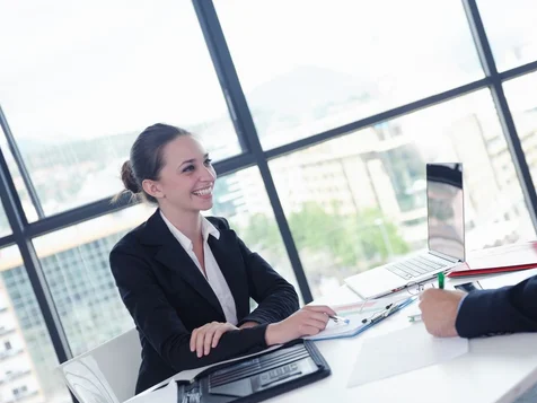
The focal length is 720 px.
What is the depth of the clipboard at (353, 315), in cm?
182.4
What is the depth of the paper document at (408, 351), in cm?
143.7
